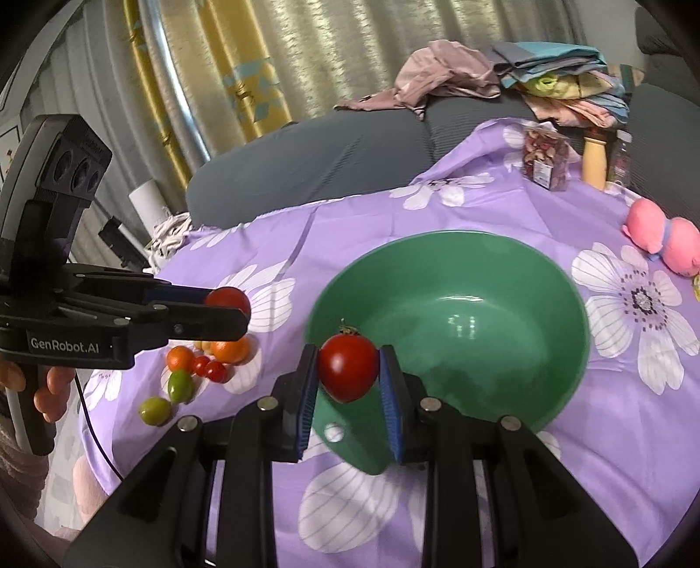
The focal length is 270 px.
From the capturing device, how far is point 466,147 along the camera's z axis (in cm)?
48.3

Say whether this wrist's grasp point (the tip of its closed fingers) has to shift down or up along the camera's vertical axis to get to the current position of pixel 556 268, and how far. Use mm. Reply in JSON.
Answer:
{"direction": "up", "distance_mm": 49}

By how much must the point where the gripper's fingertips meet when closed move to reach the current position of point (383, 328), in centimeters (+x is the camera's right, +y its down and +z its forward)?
(3.0, 0.5, 13.0)

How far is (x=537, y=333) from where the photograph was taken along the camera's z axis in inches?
7.46

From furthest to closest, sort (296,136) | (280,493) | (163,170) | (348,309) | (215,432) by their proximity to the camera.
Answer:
1. (163,170)
2. (296,136)
3. (348,309)
4. (280,493)
5. (215,432)

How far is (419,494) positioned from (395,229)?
36.2 cm

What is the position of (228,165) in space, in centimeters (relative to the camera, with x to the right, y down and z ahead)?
(-36.7, -35.7, 68.4)

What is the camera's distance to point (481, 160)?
0.50 meters

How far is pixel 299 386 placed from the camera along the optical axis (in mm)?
85

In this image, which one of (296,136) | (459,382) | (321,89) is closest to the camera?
(459,382)

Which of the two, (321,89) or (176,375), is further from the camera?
(321,89)

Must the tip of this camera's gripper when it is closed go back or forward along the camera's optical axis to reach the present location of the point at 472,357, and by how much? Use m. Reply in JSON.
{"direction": "forward", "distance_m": 0.082}

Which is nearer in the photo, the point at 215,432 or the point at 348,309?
the point at 215,432

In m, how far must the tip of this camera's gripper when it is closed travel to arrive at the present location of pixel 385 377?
0.03

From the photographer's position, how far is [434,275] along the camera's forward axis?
0.851ft

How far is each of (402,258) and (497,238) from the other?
0.307 feet

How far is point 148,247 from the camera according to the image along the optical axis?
2.577 feet

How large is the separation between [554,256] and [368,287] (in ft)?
0.75

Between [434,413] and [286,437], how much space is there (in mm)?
44

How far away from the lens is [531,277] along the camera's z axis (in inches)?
7.55

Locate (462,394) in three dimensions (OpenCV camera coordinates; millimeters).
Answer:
(88, 87, 188)

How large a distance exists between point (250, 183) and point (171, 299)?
2.087ft

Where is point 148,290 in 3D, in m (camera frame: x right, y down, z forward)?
(-0.122, 0.003, 0.128)

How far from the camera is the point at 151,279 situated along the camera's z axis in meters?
0.14

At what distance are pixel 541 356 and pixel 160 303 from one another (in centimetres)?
26.1

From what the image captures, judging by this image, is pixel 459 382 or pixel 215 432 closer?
pixel 215 432

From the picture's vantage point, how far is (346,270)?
0.775 ft
